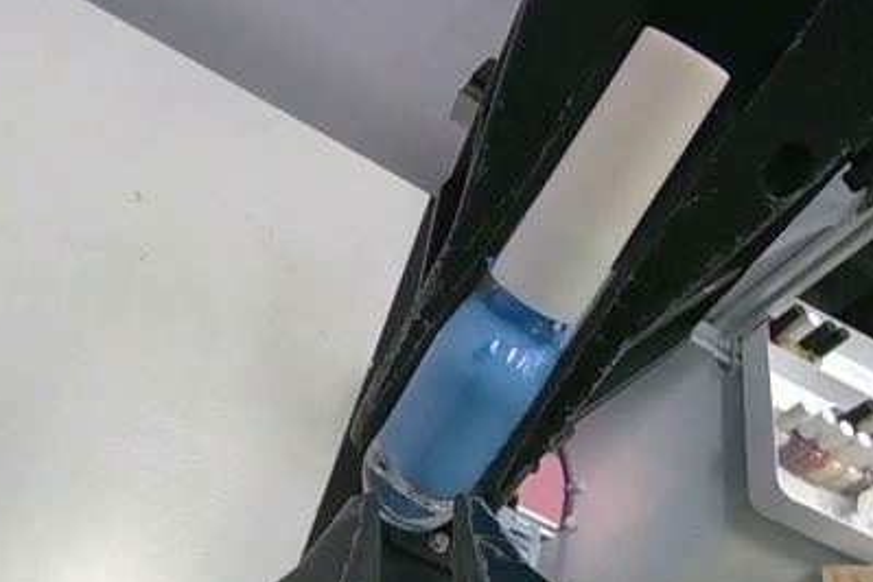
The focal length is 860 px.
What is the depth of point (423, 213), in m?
0.764
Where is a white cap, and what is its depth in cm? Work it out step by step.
Position in the image: (563, 248)
Opposite edges: (529, 305), (690, 49)
Span in pixels = sqrt((690 - 529)^2 + (305 - 49)^2) = 302 px
True span: about 4.5 cm
Depth = focal length * true span / span in pixels = 860 * 4.5 / 302 = 12.8 cm
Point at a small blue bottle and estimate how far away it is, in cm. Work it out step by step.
Position in the image: (491, 357)
Opposite edges: (497, 256), (582, 313)
Span in pixels = sqrt((582 - 497)^2 + (313 - 256)^2) = 102 px
True span: about 1.7 cm
Depth = focal length * true span / span in pixels = 860 * 1.7 / 102 = 14.3 cm
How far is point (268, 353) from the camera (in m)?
0.617
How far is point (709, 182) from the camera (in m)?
0.147
